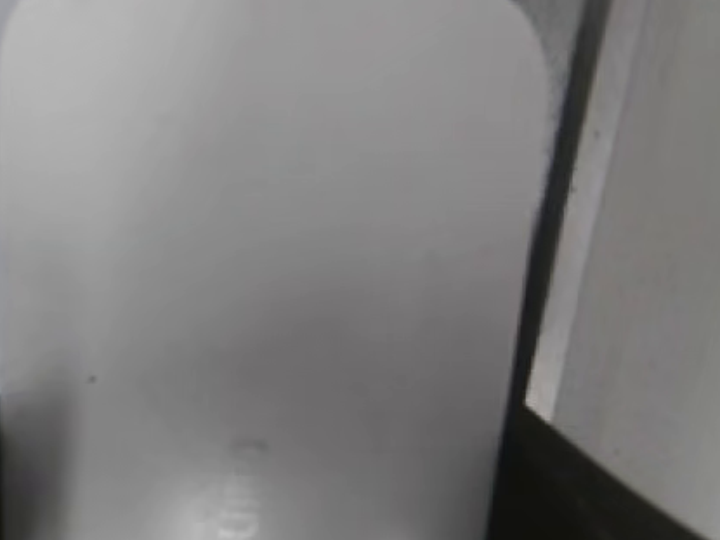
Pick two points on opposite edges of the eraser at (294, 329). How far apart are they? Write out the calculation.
Real size ~ 6.0 cm
Edges: (2, 329), (516, 329)
Size in the image = 516 - 2 = 514 px
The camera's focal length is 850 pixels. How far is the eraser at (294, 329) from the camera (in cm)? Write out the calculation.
Depth = focal length * real size / size in the image = 850 * 6.0 / 514 = 9.9 cm
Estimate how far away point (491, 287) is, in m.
0.099
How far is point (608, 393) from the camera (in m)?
0.152
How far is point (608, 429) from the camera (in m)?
0.154
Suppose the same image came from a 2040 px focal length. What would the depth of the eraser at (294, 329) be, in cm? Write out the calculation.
Depth = focal length * real size / size in the image = 2040 * 6.0 / 514 = 23.8 cm
